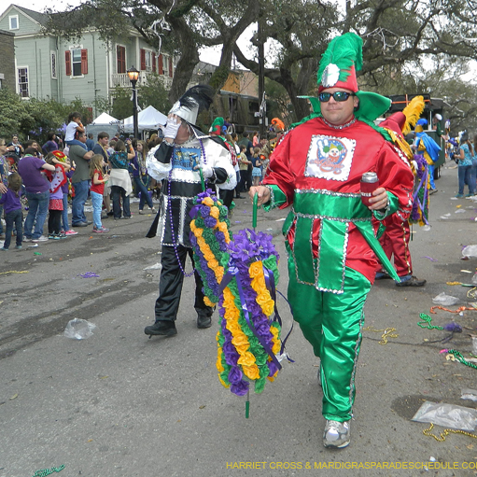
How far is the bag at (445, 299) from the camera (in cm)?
483.8
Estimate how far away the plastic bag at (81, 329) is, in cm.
414.8
